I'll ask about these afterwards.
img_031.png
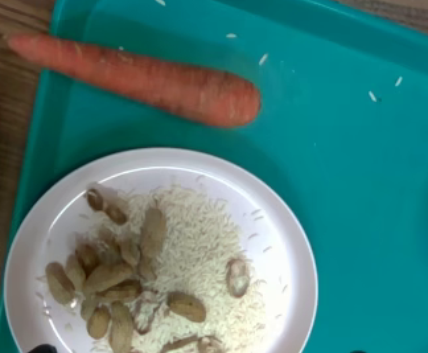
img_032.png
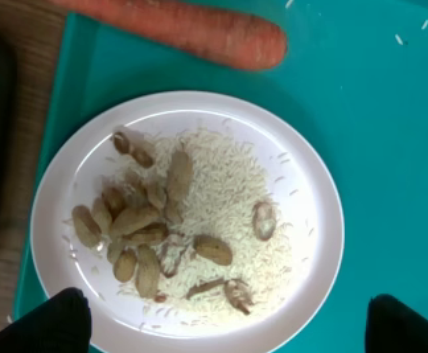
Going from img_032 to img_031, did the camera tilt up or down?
up

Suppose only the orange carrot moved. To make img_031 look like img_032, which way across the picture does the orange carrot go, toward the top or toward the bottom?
toward the top

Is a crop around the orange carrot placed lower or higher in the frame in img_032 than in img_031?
higher

